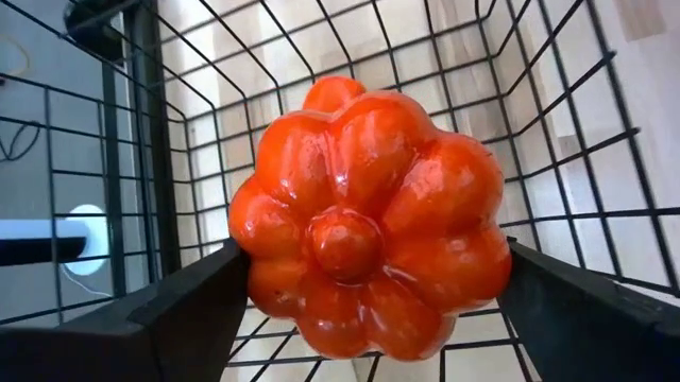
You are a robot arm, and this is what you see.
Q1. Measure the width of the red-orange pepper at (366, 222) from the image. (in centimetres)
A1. roughly 7.1 centimetres

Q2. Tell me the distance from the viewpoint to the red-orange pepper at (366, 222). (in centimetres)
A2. roughly 8.6 centimetres

